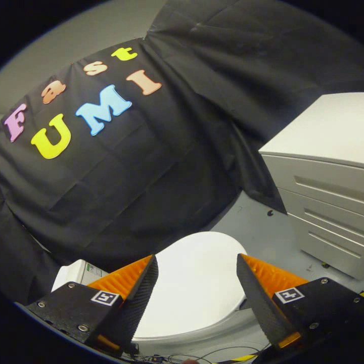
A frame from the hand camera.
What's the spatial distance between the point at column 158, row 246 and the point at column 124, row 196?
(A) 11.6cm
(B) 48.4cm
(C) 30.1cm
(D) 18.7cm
B
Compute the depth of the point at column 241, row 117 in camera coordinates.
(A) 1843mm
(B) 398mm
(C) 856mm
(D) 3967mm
C
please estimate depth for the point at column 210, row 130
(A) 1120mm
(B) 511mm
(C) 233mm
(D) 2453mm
A
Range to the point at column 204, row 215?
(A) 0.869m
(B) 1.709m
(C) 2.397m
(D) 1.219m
D
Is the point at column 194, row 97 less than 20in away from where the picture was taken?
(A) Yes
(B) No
B
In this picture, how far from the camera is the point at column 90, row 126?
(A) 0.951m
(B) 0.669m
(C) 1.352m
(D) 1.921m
A
